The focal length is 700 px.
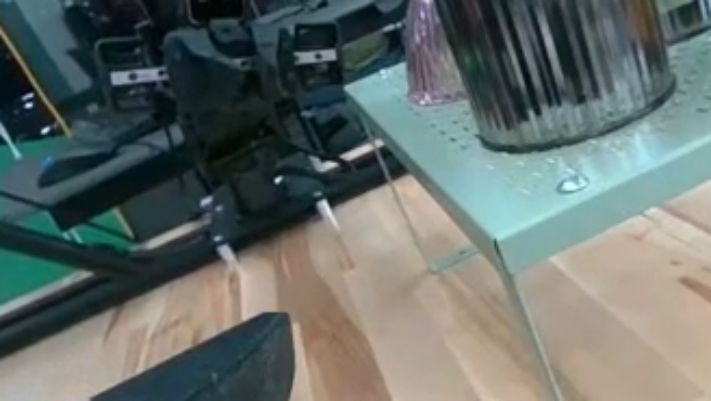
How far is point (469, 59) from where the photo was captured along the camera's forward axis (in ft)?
0.782

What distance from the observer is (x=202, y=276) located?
73.2cm

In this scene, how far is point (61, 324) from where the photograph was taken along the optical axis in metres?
0.759

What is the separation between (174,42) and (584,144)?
0.401 m

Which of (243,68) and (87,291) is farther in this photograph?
(87,291)

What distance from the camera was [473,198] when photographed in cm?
21.9

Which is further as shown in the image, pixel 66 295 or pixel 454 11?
pixel 66 295

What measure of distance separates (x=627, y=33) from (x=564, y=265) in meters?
0.260

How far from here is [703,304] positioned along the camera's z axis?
357mm

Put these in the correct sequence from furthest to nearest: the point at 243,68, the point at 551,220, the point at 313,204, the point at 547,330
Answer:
the point at 313,204 > the point at 243,68 > the point at 547,330 > the point at 551,220

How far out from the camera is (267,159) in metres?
0.756

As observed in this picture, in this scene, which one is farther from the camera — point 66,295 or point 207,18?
point 66,295

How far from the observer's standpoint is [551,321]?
0.406 m

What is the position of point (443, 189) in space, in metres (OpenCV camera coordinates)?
(0.031, -0.004, 0.239)

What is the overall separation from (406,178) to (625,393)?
0.443m

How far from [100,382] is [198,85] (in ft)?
0.822

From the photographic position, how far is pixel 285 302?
0.595 metres

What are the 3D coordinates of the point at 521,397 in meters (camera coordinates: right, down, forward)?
(0.087, 0.104, 0.357)

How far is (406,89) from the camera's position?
0.416 metres

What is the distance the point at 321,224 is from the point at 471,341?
1.066ft

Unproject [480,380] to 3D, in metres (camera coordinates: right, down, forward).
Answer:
(0.070, 0.101, 0.386)

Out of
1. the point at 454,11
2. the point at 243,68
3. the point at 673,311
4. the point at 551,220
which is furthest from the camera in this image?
the point at 243,68

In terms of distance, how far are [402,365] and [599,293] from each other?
12.9 centimetres
